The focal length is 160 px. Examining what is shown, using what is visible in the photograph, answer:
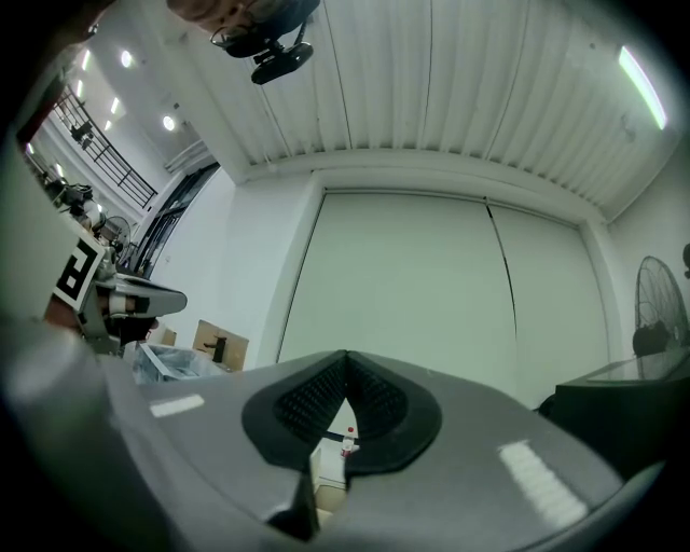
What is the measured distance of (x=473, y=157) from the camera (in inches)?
48.09

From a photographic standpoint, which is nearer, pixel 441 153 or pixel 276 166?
pixel 441 153

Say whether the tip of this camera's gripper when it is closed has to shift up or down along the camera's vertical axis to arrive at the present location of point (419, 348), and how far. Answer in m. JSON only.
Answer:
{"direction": "down", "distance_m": 0.433}

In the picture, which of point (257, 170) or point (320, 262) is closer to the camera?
point (320, 262)

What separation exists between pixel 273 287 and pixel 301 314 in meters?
0.284

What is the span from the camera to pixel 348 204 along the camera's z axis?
5.048 feet

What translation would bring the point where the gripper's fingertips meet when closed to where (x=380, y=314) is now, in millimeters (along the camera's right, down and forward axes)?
(226, 229, 958)

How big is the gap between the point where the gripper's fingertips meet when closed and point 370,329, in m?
0.995

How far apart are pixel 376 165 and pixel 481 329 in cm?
167.0

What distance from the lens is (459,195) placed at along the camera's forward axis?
137.8 cm

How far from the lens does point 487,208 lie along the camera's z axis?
1296 mm

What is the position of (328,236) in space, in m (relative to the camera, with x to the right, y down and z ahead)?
(-0.169, -0.315, 1.406)

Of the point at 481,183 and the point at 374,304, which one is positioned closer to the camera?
the point at 374,304

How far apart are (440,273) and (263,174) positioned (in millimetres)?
2149

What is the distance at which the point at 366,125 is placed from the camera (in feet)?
4.042

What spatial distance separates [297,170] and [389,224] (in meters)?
1.194

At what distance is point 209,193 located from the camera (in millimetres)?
1941

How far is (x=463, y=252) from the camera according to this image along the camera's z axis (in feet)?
3.769

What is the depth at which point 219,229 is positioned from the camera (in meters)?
1.471

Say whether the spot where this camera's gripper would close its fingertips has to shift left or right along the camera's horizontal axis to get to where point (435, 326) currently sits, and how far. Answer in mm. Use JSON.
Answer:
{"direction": "right", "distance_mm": 585}

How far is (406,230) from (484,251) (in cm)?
69.4

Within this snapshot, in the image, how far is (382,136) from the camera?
4.310ft

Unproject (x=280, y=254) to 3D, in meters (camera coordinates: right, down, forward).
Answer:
(-0.490, -0.129, 1.145)

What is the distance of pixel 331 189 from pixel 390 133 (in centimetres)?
83.6

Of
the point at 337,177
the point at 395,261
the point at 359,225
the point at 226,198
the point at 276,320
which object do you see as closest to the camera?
the point at 276,320

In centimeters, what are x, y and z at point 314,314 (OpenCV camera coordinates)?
(-23.8, 30.1, 113.7)

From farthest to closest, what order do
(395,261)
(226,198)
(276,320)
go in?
(226,198) > (395,261) > (276,320)
